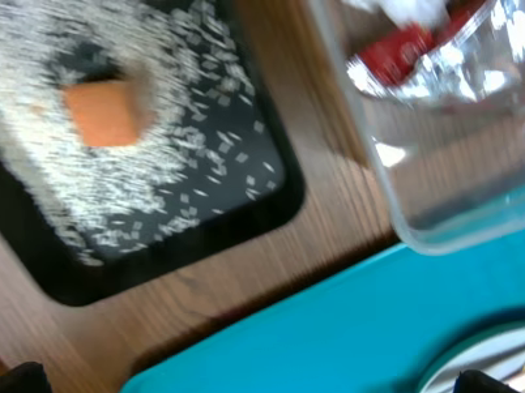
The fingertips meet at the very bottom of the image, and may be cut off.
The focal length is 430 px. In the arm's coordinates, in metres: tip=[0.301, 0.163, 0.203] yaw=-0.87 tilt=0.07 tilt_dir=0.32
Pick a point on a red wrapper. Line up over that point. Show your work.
Red wrapper: pixel (391, 56)
Going straight down, the gripper lands at: (243, 170)
Offset right in the picture ≈ 0.078 m
Offset up in the picture ≈ 0.071 m
Picture right, in the arm's axes = (cos(yaw), sin(yaw)) = (cos(-0.87), sin(-0.87)) = (0.645, -0.764)
Picture up, in the arm's axes = (-sin(yaw), cos(yaw)) = (0.764, 0.645)
Move = offset right × picture right + offset up × picture up = 0.078 × (0.645, -0.764) + 0.071 × (0.764, 0.645) = (0.105, -0.014) m
New position = tip + move = (0.301, 0.163) + (0.105, -0.014) = (0.406, 0.149) m
Distance to move = √(0.105² + (-0.014)²) = 0.106 m
Already lined up (within 0.02 m)? 0.106 ≥ 0.02, so no
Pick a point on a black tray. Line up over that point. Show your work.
Black tray: pixel (75, 282)
Going straight down, the gripper lands at: (243, 170)
Offset right in the picture ≈ -0.119 m
Offset up in the picture ≈ -0.078 m
Picture right, in the arm's axes = (cos(yaw), sin(yaw)) = (cos(-0.87), sin(-0.87)) = (0.645, -0.764)
Picture up, in the arm's axes = (-sin(yaw), cos(yaw)) = (0.764, 0.645)
Move = offset right × picture right + offset up × picture up = -0.119 × (0.645, -0.764) + (-0.078) × (0.764, 0.645) = (-0.136, 0.041) m
New position = tip + move = (0.301, 0.163) + (-0.136, 0.041) = (0.165, 0.204) m
Distance to move = √((-0.136)² + 0.041²) = 0.142 m
Already lined up (within 0.02 m)? 0.142 ≥ 0.02, so no
